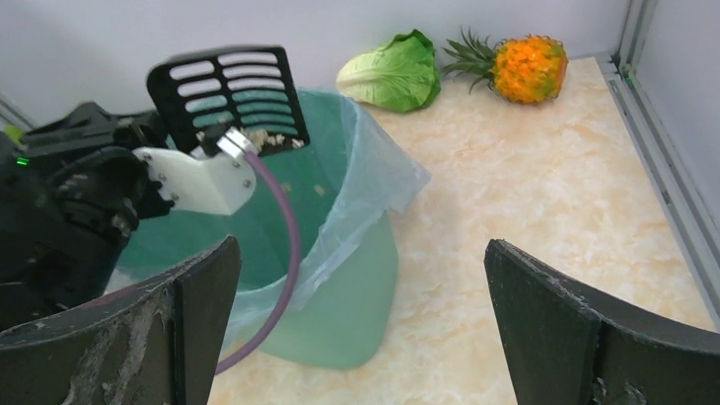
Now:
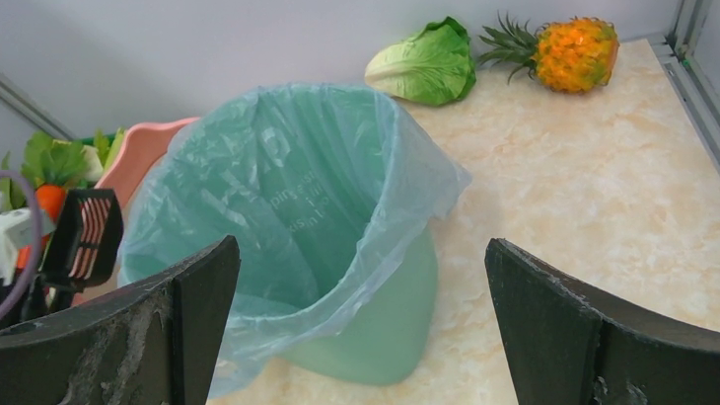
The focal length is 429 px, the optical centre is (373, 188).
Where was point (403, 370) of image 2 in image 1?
[364, 355]
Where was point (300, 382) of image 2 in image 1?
[267, 369]
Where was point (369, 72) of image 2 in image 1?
[340, 78]
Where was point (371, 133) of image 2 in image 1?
[336, 134]
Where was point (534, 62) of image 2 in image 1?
[492, 75]
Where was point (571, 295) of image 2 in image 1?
on the gripper
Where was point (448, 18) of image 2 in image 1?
[415, 30]
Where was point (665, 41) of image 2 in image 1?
[610, 60]
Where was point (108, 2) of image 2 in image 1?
[86, 1]
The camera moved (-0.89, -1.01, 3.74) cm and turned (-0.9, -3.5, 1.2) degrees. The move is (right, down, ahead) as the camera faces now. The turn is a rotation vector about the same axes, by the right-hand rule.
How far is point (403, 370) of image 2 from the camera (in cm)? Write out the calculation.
In image 1: (364, 355)
Lens distortion: small
Without the rotation = (364, 355) rotated by (0.9, 3.5, -1.2) degrees = (394, 347)
Shift in y = 347 - 370 = -23 px
Pixels from centre = 347 - 188 = 159 px
Depth = (focal length * move down - pixels from centre * move ahead) / shift = (429 * (-1.01) - 159 * 3.74) / (-23) = (-433.29 - 594.66) / (-23) = -1027.95 / (-23) = 44.7 cm
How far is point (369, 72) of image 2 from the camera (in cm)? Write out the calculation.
In image 1: (340, 78)
Lens distortion: small
Without the rotation = (340, 78) rotated by (0.9, 3.5, -1.2) degrees = (364, 72)
Shift in x = 364 - 369 = -5 px, too small to triangulate
Depth by eye ≈ 69.5 cm
